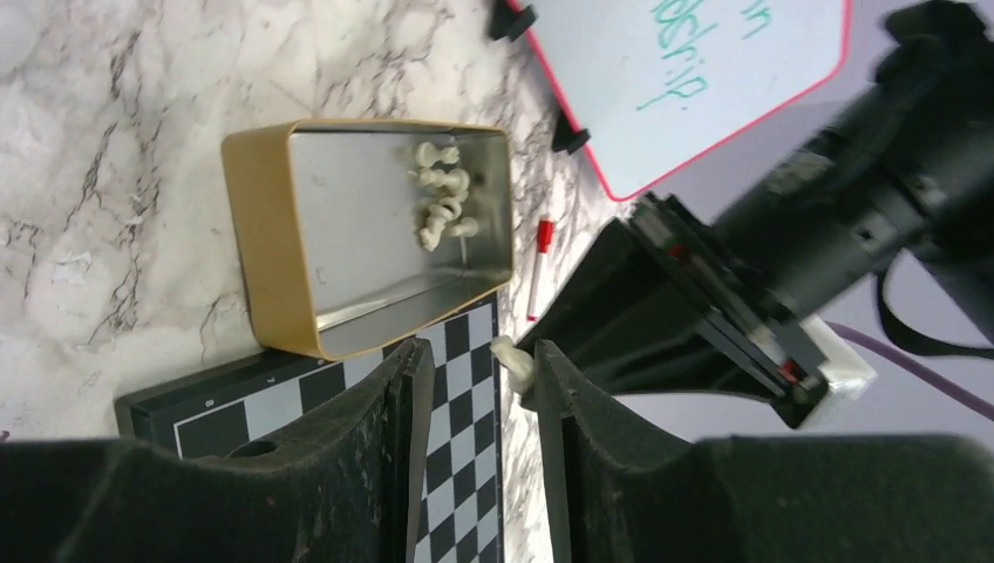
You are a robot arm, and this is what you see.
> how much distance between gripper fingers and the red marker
approx 384 millimetres
